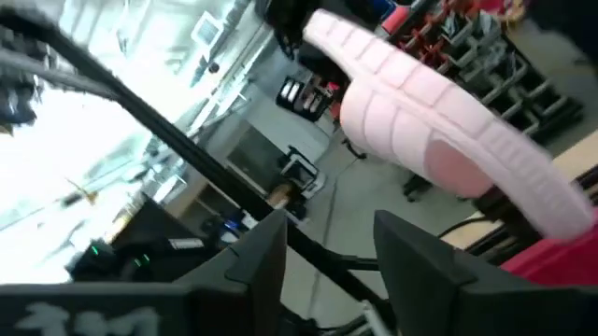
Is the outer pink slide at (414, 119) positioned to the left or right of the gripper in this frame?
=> right
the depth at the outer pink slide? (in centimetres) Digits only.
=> 16.0
